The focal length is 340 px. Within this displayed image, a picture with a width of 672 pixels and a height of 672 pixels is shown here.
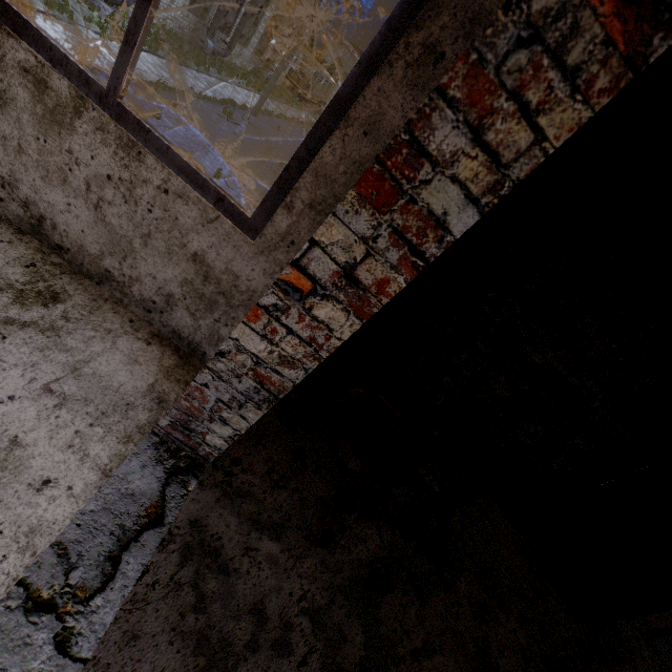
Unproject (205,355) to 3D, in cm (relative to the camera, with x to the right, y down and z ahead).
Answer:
(-75, 11, 193)

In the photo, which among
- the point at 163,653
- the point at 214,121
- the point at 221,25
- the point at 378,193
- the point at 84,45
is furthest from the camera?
the point at 221,25

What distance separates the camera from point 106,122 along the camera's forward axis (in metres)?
1.41

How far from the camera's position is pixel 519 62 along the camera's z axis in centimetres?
72

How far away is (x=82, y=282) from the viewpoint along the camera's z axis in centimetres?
177

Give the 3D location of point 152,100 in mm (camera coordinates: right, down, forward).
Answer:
(-8610, -11077, 15789)

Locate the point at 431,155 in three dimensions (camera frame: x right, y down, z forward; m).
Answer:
(0.23, -0.45, 0.83)

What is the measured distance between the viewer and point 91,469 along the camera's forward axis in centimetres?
129

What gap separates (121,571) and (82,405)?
26.0 inches

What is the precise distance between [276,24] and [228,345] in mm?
52577

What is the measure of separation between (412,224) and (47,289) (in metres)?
1.75

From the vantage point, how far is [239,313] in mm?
1753

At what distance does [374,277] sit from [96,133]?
1.40 metres

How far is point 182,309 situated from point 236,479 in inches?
36.4

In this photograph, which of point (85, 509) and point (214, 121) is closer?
point (85, 509)

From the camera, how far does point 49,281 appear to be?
5.41 feet

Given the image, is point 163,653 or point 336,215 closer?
point 336,215

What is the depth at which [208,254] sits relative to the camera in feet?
5.32

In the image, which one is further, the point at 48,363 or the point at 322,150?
the point at 48,363

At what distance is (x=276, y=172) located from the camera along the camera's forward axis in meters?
21.8

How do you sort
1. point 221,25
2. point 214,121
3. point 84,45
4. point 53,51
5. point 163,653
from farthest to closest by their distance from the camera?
1. point 221,25
2. point 214,121
3. point 84,45
4. point 53,51
5. point 163,653

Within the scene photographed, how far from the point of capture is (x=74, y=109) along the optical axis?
141 centimetres

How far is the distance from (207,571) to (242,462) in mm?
488
